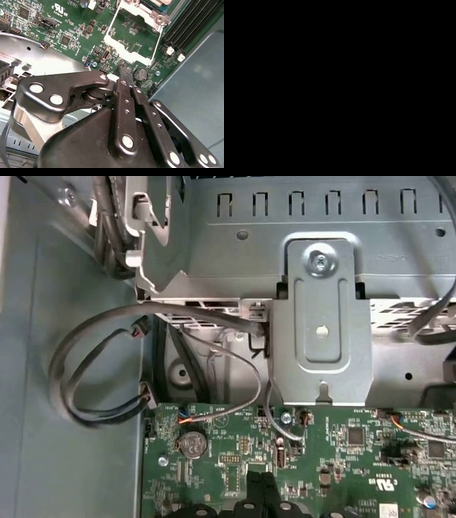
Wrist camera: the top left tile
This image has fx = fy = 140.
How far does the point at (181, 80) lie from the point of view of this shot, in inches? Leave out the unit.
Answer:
7.7
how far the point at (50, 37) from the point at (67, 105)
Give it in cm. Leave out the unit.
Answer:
15.5
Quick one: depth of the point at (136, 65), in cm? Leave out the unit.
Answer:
21.5
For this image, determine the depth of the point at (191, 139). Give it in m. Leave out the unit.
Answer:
0.094
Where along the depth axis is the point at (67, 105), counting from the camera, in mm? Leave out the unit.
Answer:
71
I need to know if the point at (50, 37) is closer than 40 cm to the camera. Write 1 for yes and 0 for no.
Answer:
1
